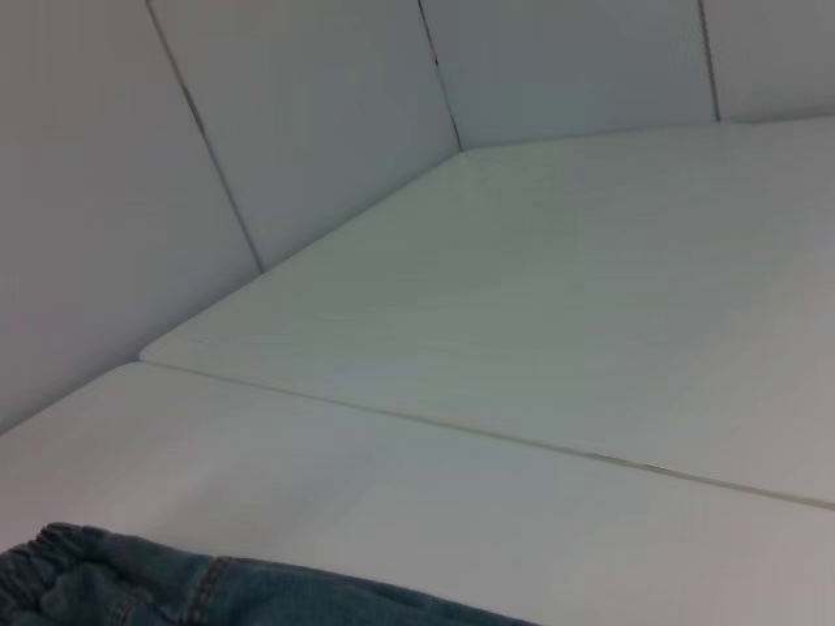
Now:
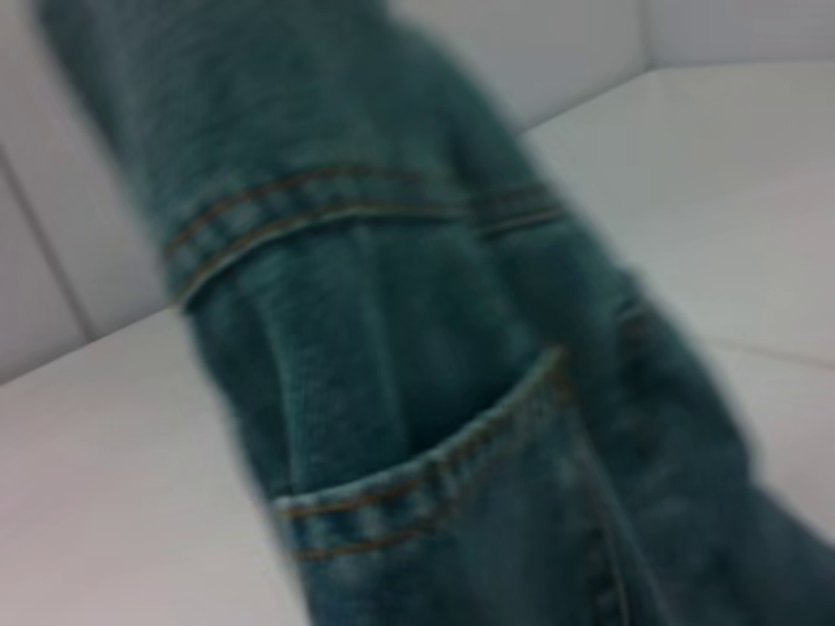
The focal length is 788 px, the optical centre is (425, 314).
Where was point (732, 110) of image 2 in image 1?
[507, 195]
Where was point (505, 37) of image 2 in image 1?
[311, 144]
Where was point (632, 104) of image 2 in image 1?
[434, 191]
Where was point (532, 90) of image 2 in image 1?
[345, 186]
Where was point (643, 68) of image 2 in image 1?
[448, 153]
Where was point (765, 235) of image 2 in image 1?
[496, 321]
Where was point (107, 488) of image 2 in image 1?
out of view
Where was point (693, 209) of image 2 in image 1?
[452, 298]
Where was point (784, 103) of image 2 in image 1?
[546, 187]
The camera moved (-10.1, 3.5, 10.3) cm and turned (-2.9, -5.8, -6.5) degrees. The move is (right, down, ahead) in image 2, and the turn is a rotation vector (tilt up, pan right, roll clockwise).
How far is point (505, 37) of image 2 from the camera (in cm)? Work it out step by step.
Match in image 1: (311, 144)
Lens distortion: small
Without the rotation = (311, 144) rotated by (2.9, 5.8, 6.5) degrees = (413, 96)
Disparity in x = 413 - 505 = -92 px
Pixels from centre = 413 - 425 = -12 px
Depth = (focal length * move right - pixels from centre * move ahead) / disparity = (788 * (-10.1) - (-12) * 10.3) / (-92) = (-7958.8 - (-123.6)) / (-92) = -7835.2 / (-92) = 85.2 cm
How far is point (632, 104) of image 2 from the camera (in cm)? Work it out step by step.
Match in image 1: (434, 191)
Lens distortion: small
Without the rotation = (434, 191) rotated by (2.9, 5.8, 6.5) degrees = (531, 155)
Disparity in x = 531 - 632 = -101 px
Pixels from centre = 531 - 425 = 106 px
Depth = (focal length * move right - pixels from centre * move ahead) / disparity = (788 * (-10.1) - 106 * 10.3) / (-101) = (-7958.8 - 1091.8) / (-101) = -9050.6 / (-101) = 89.6 cm
